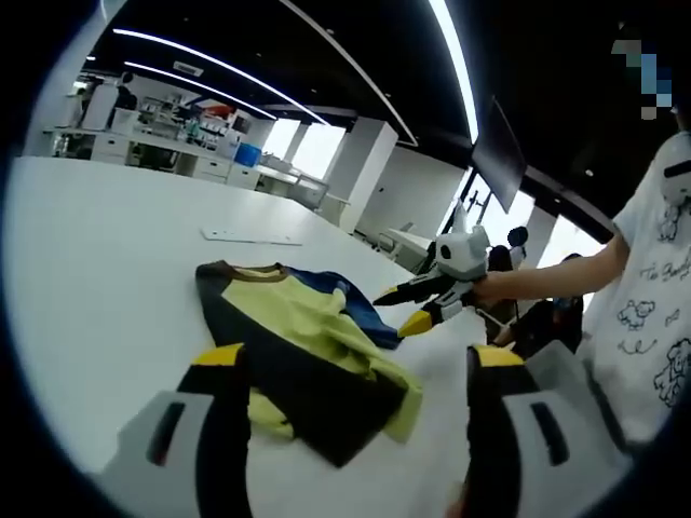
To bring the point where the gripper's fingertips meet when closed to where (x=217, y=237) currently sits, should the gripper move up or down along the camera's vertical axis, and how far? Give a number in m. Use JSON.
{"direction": "up", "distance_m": 0.081}

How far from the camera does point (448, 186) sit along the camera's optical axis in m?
4.869

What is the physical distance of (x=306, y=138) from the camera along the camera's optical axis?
19.449 ft

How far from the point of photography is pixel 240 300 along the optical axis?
28.5 cm

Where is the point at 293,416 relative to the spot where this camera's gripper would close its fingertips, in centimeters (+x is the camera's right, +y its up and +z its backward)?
(-5.2, -9.4, -3.3)

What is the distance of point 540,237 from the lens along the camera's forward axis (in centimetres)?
381.1

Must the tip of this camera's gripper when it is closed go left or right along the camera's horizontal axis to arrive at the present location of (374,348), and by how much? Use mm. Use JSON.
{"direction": "right", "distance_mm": 26}

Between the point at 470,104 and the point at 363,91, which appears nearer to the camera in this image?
the point at 470,104

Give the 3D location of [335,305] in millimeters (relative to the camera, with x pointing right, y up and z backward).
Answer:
(-32, -86, -358)

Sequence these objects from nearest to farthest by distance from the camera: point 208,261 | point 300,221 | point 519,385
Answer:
point 519,385 → point 208,261 → point 300,221

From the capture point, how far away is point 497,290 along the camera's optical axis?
321mm

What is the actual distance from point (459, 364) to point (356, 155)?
4759 millimetres

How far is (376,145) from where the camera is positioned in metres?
4.429

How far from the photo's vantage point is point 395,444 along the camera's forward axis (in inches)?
6.80

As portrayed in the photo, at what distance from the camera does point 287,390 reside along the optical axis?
180mm

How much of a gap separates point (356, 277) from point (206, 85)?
723.9cm

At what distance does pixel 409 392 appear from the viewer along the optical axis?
0.697 feet

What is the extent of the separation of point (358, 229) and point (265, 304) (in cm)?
543.3

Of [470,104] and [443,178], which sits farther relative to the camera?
[443,178]

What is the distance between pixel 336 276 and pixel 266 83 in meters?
5.606

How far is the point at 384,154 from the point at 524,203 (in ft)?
11.084

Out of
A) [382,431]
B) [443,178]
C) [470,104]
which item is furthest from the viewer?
[443,178]

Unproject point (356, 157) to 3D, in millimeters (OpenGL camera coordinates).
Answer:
(31, 2028, -4557)

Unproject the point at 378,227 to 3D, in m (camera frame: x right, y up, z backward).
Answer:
(0.562, 0.612, -5.517)

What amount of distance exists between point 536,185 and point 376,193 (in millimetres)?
3960

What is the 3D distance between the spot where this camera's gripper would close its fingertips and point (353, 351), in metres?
0.166
